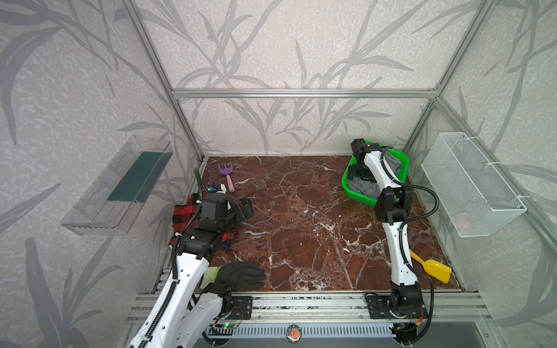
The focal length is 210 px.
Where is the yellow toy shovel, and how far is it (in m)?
(437, 270), 0.835 m
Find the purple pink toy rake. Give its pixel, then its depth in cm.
(227, 170), 117.0 cm
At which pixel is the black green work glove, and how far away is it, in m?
(218, 279), 0.816 m
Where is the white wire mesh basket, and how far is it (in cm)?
(473, 204), 78.8 cm
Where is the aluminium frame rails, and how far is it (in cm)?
(284, 308), 76.7 cm
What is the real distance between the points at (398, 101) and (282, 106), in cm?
56.5
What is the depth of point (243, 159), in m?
1.244
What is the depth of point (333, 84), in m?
0.966
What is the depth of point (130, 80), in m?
0.756
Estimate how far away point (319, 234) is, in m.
0.941
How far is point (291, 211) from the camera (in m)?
1.019
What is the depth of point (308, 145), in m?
1.247
